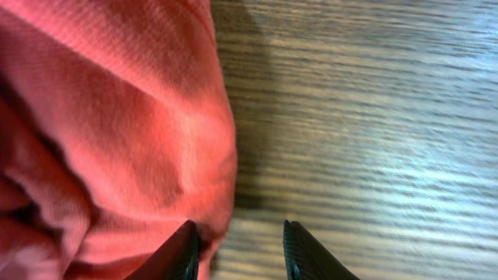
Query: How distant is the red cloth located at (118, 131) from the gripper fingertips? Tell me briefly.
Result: Approximately 6 centimetres.
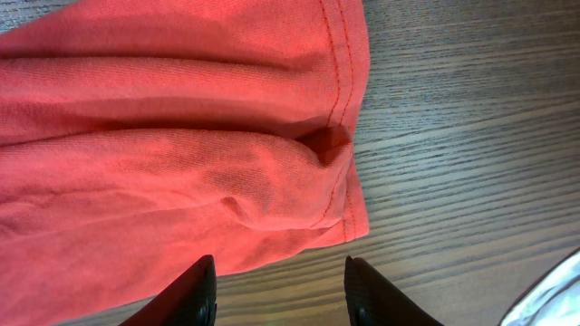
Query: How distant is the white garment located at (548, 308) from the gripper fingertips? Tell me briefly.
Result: Approximately 33 centimetres.
